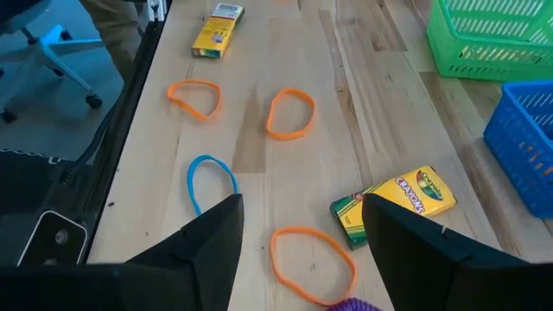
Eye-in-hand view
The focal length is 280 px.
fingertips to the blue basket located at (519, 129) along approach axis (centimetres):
12.2
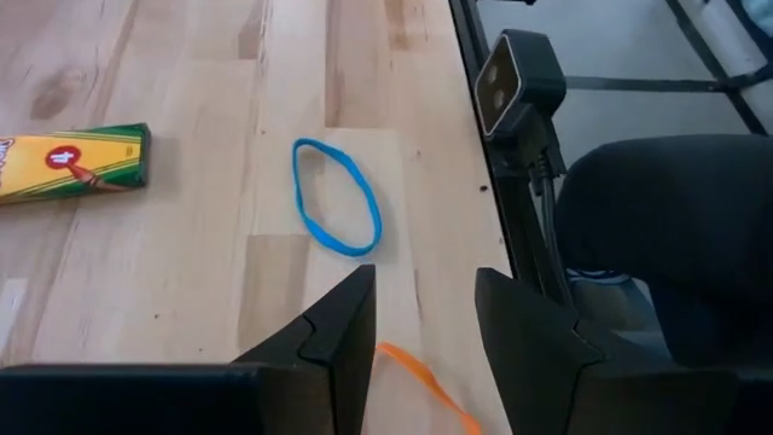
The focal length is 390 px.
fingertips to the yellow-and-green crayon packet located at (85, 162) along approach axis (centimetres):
9.3
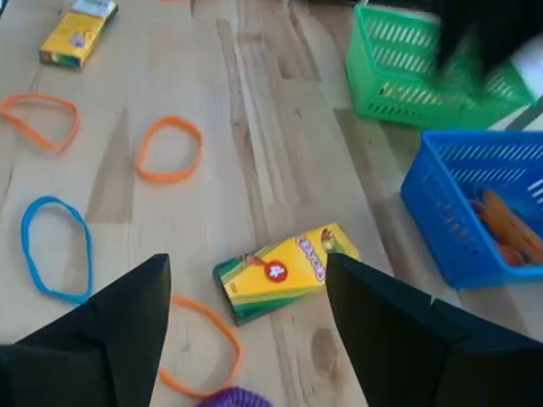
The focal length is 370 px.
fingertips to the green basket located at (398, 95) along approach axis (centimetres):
24.3
